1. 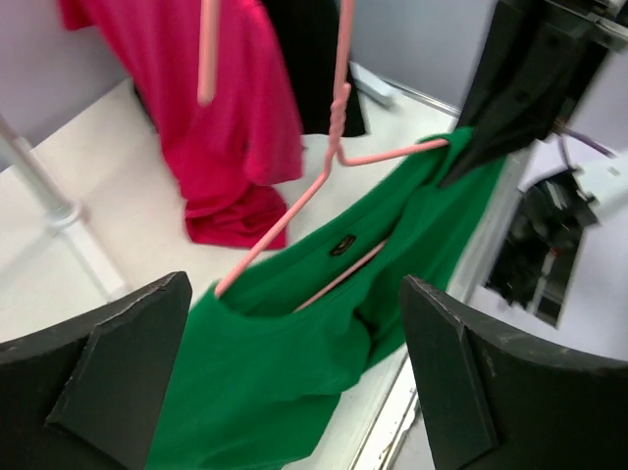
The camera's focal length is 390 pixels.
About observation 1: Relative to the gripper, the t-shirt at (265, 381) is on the left.
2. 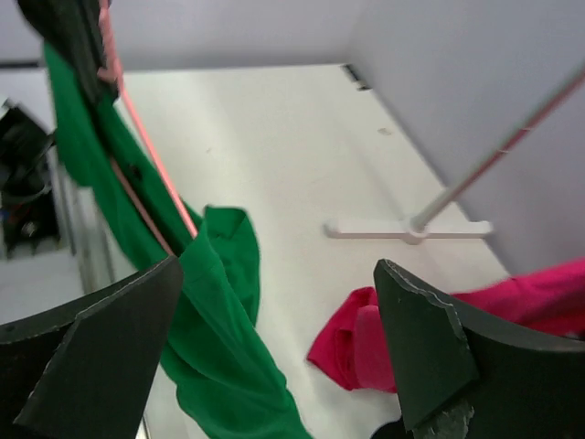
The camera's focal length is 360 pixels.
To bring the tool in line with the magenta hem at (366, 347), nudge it right.
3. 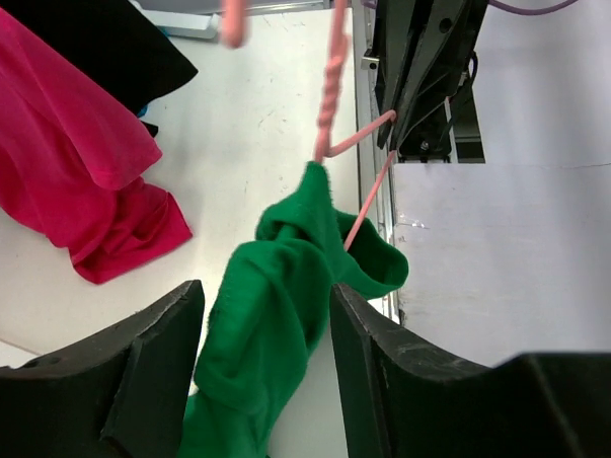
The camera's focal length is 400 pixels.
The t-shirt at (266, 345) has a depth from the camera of fifteen centimetres.
